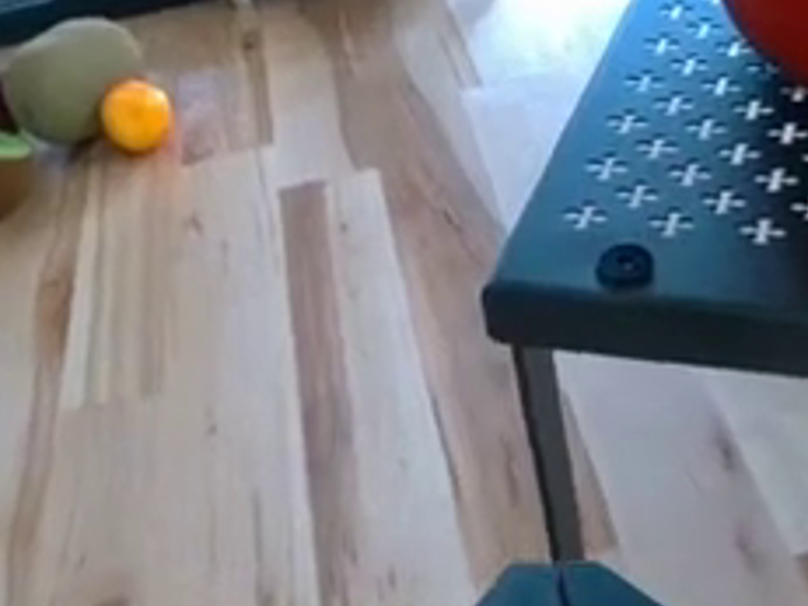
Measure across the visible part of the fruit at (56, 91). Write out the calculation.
True size ≈ 6.5 cm
Opposite edges: (27, 132), (107, 21)
Apparent size = √((107 - 27)² + (132 - 21)²) = 137 px
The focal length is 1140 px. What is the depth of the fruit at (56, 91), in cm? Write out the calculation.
Depth = focal length × true size / apparent size = 1140 × 6.5 / 137 = 54.1 cm
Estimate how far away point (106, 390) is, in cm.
41.2
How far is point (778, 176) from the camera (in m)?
0.210
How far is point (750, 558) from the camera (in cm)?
31.5
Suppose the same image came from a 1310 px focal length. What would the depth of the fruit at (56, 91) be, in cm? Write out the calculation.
Depth = focal length × true size / apparent size = 1310 × 6.5 / 137 = 62.2 cm
